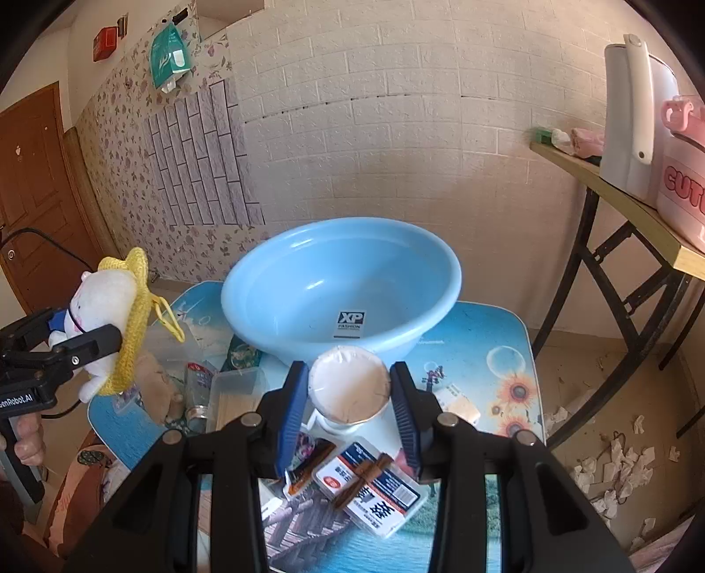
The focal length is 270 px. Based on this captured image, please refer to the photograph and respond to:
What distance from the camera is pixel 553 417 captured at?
64.9cm

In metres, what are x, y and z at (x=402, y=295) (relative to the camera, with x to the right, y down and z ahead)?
(0.070, -0.003, 0.351)

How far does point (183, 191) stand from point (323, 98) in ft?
2.54

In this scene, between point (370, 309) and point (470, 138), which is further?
point (470, 138)

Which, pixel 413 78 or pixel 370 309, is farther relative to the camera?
pixel 413 78

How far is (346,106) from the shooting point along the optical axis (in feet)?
2.02

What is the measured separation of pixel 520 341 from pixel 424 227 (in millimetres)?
564

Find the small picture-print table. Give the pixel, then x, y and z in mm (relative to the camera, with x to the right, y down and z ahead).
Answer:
[484,352], at (157, 64, 281)

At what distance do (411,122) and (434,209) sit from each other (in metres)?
0.26

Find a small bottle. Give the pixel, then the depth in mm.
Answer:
[196, 388], 238 mm

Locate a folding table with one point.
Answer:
(638, 206)

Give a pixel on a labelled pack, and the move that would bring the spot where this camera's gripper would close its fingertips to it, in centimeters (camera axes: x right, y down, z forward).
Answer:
(375, 489), offset (1.7, 10.2, 3.0)

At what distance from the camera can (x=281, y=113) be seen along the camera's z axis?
67.3cm

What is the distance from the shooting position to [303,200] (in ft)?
2.81

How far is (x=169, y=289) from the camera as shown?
1.48 m

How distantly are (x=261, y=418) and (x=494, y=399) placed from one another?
0.24 metres

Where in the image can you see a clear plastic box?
(233, 392)

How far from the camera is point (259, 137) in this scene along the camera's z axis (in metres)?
0.74

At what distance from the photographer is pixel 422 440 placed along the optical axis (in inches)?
2.82

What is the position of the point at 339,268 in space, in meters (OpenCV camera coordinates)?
(-0.014, -0.043, 0.397)

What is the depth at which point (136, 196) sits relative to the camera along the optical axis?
3.605 ft

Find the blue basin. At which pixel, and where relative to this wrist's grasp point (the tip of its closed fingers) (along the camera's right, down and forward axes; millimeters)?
(308, 290), offset (-61, -47, 260)

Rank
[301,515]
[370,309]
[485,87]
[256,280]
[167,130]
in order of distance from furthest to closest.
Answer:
[167,130] > [485,87] > [370,309] > [256,280] > [301,515]
